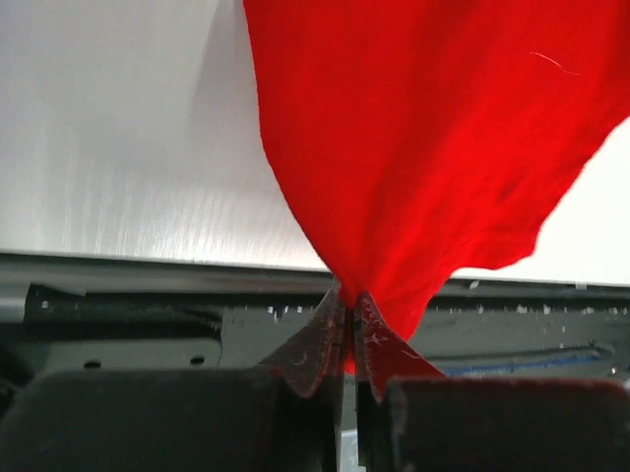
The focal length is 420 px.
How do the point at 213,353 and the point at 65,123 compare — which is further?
the point at 213,353

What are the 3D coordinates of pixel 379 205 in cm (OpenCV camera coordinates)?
(2.5, -1.3, 16.7)

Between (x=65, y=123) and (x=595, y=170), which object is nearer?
(x=65, y=123)

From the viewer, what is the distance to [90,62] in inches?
4.78

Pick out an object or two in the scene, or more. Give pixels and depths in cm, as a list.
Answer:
- red cloth [408, 148]: 15.9 cm

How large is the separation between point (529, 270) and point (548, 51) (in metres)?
0.139

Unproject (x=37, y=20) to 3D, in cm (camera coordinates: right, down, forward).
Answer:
(-7.0, -5.5, 11.3)

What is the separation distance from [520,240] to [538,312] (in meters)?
0.094

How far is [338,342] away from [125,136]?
0.094 m

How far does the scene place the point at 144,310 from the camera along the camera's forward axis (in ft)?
0.597

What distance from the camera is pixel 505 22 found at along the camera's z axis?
0.142 meters

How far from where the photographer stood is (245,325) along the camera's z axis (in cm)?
20.2

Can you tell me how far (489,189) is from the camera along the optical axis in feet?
0.611

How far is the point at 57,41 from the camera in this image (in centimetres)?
11.7

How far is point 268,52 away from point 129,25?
0.038 metres

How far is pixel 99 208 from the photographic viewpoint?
0.150 m

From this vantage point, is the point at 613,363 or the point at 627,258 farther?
the point at 613,363

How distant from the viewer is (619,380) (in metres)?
0.416
